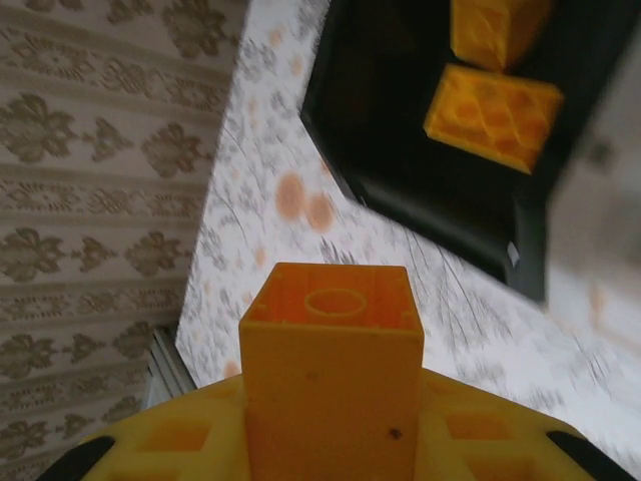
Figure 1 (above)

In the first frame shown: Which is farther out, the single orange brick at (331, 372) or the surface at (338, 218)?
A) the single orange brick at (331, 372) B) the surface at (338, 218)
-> B) the surface at (338, 218)
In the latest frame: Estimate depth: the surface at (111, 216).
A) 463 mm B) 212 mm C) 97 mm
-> A) 463 mm
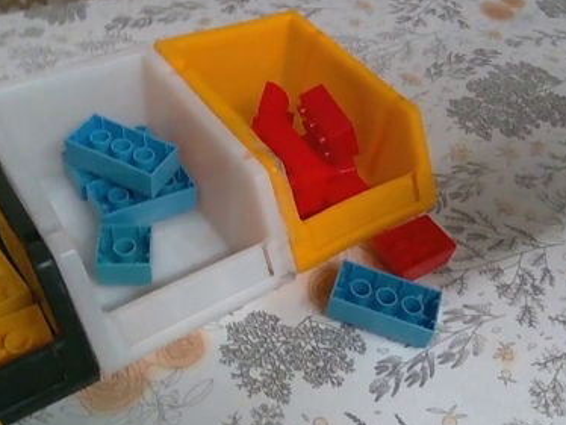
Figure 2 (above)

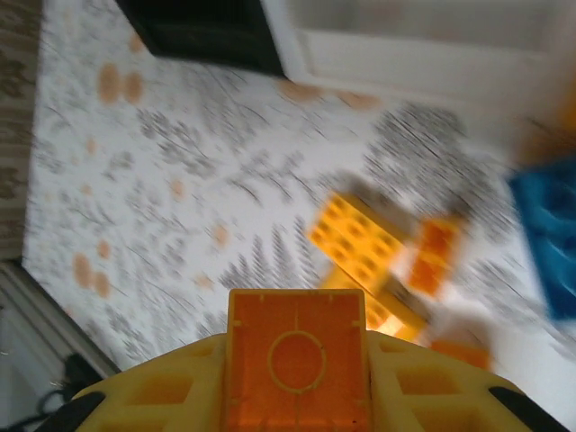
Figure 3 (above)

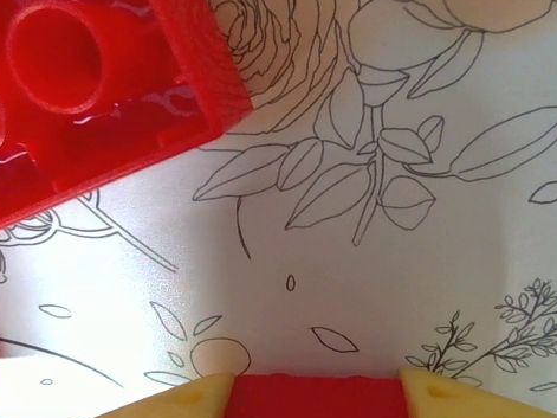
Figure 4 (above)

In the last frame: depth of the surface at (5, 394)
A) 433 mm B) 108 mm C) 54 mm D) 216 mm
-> B) 108 mm
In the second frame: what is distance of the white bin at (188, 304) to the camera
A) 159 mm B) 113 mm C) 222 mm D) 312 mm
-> D) 312 mm
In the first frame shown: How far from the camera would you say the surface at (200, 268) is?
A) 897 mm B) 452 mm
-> B) 452 mm
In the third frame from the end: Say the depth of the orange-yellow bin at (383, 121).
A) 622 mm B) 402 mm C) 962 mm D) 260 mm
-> B) 402 mm
